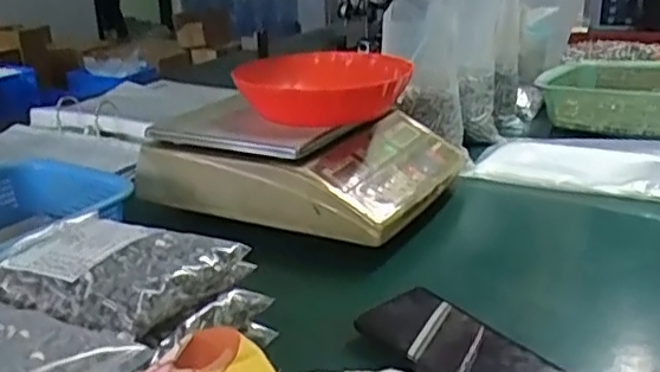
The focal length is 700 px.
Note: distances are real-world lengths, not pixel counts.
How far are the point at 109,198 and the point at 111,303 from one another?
296 millimetres

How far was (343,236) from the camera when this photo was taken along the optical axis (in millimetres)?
712

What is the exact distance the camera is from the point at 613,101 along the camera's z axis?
1032 millimetres

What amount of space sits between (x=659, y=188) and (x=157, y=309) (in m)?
0.595

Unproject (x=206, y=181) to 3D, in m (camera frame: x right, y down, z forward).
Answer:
(-0.135, -0.005, 0.766)

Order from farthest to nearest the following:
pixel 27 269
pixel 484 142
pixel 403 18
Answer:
pixel 484 142
pixel 403 18
pixel 27 269

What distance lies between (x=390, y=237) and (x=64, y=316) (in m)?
0.348

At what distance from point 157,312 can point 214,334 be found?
47 millimetres

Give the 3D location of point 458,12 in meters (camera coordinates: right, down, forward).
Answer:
(0.181, -0.245, 0.991)

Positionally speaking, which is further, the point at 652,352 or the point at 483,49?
the point at 483,49

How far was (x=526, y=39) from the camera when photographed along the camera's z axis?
121.0cm

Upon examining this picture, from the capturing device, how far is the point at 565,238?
2.793ft

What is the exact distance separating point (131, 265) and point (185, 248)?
0.151 ft

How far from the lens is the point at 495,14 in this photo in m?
1.061

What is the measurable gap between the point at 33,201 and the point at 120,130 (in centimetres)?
31.2

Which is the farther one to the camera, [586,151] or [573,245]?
[586,151]

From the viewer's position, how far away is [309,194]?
71.5cm

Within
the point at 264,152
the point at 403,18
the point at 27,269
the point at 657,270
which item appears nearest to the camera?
the point at 27,269

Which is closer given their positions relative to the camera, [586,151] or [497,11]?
[586,151]

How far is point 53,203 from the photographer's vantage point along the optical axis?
790 millimetres

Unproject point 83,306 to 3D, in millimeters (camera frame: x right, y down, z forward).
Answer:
(-160, 78, 455)

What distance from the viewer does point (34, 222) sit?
2.573 ft

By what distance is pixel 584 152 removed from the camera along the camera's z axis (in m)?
0.946
